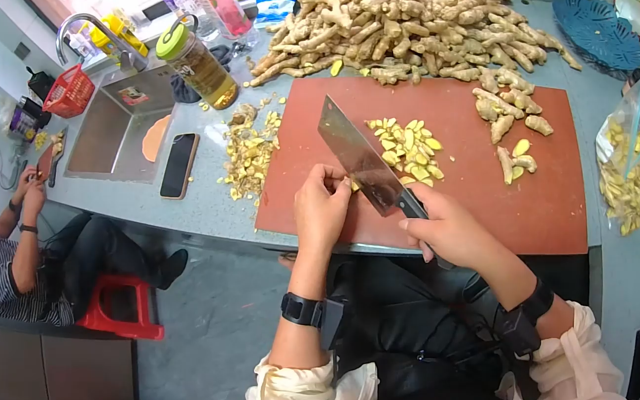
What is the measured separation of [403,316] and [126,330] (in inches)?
58.82

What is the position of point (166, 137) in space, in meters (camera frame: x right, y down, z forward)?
(-0.368, -0.139, 0.645)

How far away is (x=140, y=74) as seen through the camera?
33.48 inches

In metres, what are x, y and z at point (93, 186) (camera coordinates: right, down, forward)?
(-0.673, -0.018, 0.711)

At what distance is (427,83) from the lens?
1.590 feet

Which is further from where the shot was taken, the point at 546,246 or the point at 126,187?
the point at 126,187

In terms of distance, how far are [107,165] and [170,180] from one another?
677 mm

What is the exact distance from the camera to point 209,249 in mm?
1452

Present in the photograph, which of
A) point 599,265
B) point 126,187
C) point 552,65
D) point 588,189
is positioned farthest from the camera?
point 126,187

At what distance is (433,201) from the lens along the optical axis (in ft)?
1.06

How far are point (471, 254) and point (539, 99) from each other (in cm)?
32.9

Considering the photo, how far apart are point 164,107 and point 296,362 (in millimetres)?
1036

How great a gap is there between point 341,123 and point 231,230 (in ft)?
0.88

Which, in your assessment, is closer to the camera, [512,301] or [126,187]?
[512,301]

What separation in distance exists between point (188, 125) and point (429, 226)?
568 millimetres

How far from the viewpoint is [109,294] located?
1.48m

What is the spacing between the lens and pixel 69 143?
2.815 feet

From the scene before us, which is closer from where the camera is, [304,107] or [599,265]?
[599,265]

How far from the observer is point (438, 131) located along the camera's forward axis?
0.45 metres

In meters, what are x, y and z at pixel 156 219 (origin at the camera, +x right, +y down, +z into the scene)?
(-0.354, 0.050, 0.589)

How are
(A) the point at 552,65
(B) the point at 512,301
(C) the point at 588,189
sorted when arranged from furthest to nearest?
(A) the point at 552,65
(C) the point at 588,189
(B) the point at 512,301

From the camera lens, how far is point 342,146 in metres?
0.44

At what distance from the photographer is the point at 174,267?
1.46m
